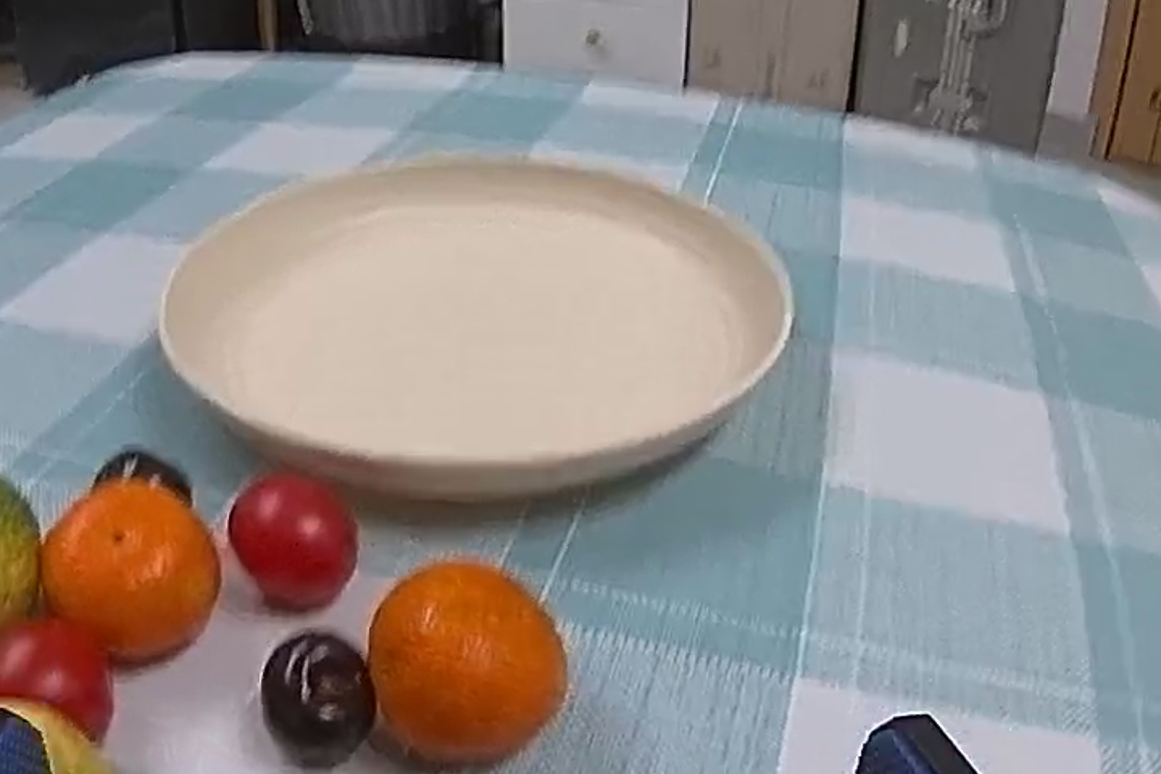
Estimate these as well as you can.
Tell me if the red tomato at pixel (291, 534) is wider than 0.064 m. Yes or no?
No

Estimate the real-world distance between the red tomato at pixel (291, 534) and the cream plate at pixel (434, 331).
0.127 m

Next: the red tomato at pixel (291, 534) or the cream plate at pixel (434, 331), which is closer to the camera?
The red tomato

